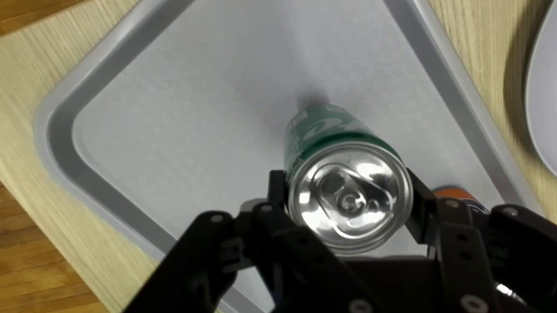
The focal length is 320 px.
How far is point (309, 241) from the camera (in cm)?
9.3
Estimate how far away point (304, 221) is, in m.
0.14
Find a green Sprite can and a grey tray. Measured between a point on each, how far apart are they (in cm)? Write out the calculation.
Green Sprite can: at (349, 183), depth ≈ 14.1 cm
Grey tray: at (165, 115), depth ≈ 25.5 cm
Difference in the image plane ≈ 13.0 cm
Depth difference = 25.5 - 14.1 = 11.4 cm
Straight-line distance = √(difference in the image plane² + depth difference²) = √(13.0² + 11.4²) = 17.3 cm
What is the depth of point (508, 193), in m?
0.29
